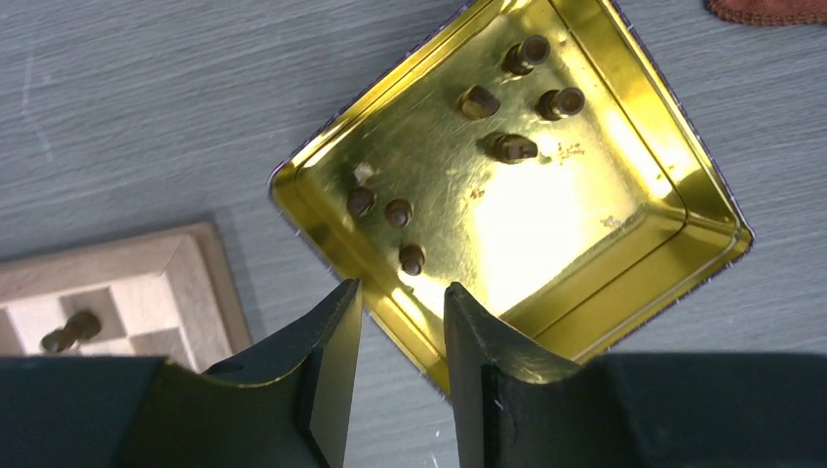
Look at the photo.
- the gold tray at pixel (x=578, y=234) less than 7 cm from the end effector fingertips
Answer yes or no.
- no
